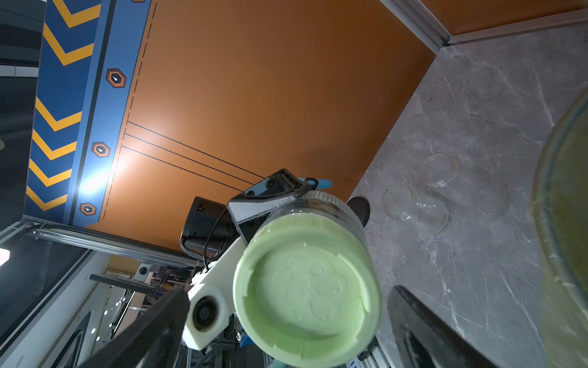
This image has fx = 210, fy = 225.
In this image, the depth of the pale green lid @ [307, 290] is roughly 11.3 centimetres.
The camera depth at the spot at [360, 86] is 67.1 centimetres.
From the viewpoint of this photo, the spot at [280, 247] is 11.0 centimetres away.
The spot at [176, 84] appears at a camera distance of 56.7 centimetres.
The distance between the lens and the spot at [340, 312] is 11.1 centimetres.
